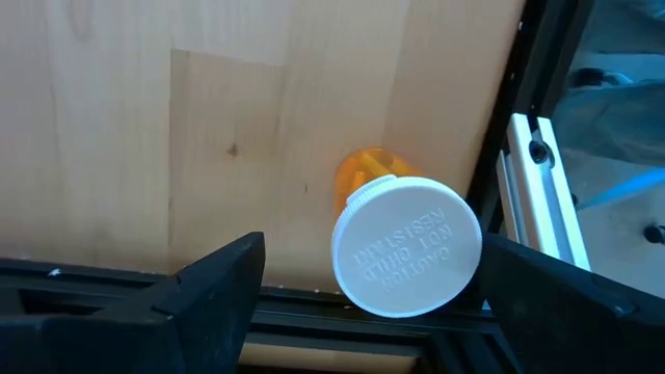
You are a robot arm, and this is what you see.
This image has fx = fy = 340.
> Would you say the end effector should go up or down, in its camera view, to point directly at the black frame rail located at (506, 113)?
up
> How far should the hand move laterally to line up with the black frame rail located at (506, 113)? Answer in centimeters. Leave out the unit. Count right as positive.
+6.9
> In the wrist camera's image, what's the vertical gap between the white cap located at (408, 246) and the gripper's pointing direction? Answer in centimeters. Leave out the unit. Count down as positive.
-0.9
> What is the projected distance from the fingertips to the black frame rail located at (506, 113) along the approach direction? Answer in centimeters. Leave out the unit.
6.2
